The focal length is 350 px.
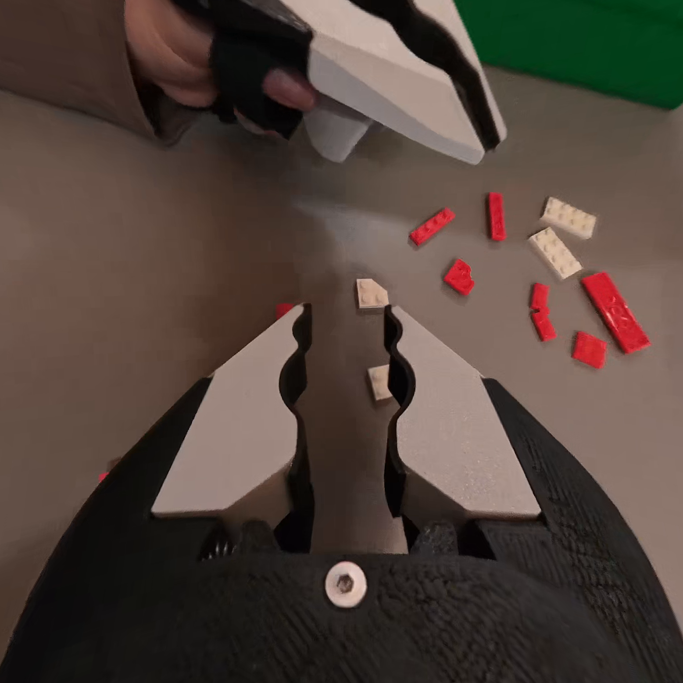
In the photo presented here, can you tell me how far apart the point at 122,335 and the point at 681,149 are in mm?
389

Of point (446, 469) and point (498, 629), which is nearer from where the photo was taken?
point (498, 629)

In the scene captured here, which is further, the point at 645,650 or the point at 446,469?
the point at 446,469

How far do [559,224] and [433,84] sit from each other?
15.3 centimetres

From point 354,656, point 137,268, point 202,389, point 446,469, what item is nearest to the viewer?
point 354,656

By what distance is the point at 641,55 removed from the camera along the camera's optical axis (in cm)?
23.2

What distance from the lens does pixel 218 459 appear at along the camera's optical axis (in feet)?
0.24

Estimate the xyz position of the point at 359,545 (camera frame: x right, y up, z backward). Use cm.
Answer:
(0.8, -9.0, -15.6)

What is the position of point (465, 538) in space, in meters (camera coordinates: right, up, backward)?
(0.023, -0.036, -0.065)

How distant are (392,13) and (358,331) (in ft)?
0.42

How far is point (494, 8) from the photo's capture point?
0.729 ft

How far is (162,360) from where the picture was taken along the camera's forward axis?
0.17 m

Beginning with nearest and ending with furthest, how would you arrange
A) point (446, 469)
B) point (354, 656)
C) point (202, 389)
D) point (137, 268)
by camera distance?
point (354, 656) < point (446, 469) < point (202, 389) < point (137, 268)

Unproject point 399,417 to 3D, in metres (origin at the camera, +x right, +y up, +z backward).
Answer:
(0.014, -0.018, -0.083)

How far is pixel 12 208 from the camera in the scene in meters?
0.18

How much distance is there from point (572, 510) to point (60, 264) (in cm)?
22.6

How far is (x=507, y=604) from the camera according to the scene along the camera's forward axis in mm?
48

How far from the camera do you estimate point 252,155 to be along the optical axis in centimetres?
21.1

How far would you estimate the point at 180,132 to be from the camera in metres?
0.21

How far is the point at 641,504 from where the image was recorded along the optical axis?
17.3 centimetres

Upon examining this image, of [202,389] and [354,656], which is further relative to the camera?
[202,389]

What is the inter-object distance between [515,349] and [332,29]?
163 millimetres

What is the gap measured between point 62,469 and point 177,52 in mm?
182
